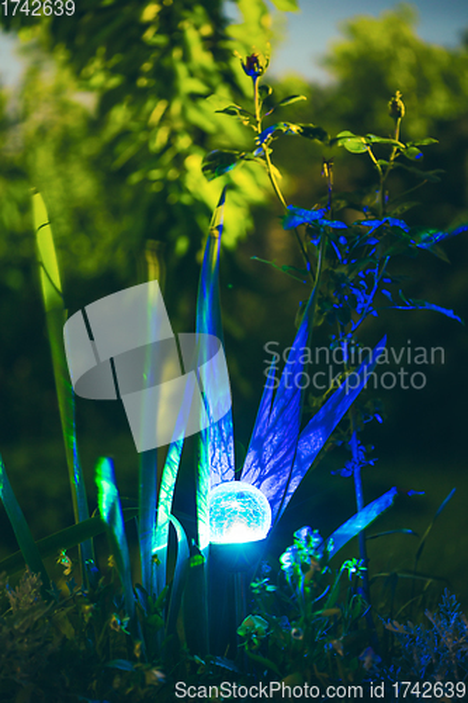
> How far away does the plant stem seen at (x=273, y=176) sit from the point where this was shot?
47.0 inches.
> Not the pixel distance, the real one: how far is the glass lantern globe seen at (x=238, y=513) from the tall green leaf seen at (x=61, y=362)?
14.0 inches.
> How far off is the tall green leaf seen at (x=61, y=362) from whoever took this picture?
47.0 inches.
> From the camera, how far is the glass lantern globe?
42.7 inches.
> What distance is there between the plant stem seen at (x=273, y=176) and the spot at (x=113, y=353)?
14.4 inches.
> How far is the spot at (x=323, y=260) away from the spot at (x=149, y=437)?
14.8 inches.
> What depth does the camera see the spot at (x=323, y=260) at?
46.8 inches.
